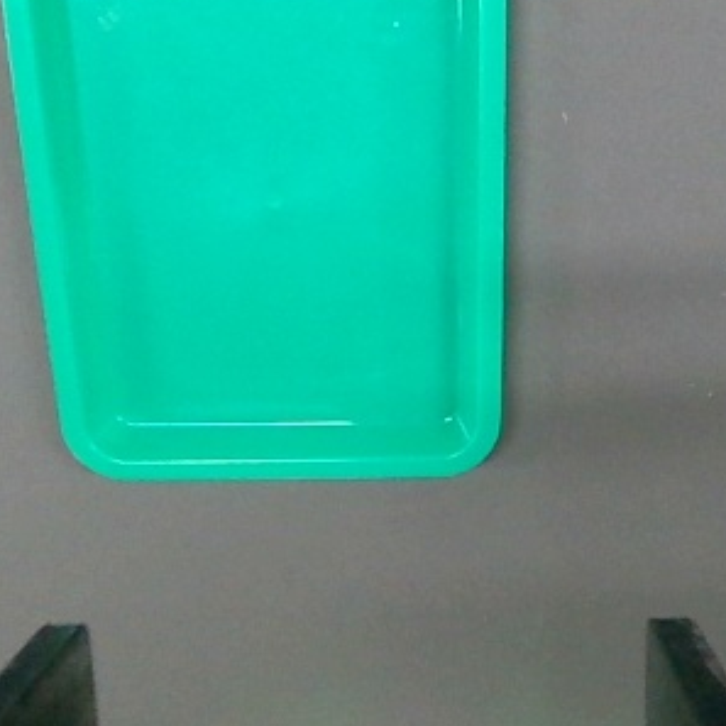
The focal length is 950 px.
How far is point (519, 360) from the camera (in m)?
0.587
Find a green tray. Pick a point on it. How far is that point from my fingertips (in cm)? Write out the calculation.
Where the fingertips would meet: pixel (373, 683), depth ≈ 16.4 cm
Green tray: pixel (260, 72), depth ≈ 53.3 cm
Forward = object depth − fingertip depth = 53.3 − 16.4 = 36.9 cm
Right of the fingertips ≈ -8.7 cm
Down from the fingertips ≈ -20.5 cm
Total distance = √(forward² + right² + down²) = √(36.9² + (-8.7)² + (-20.5)²) = 43.1 cm
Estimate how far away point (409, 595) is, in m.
0.638
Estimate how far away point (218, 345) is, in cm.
58.3
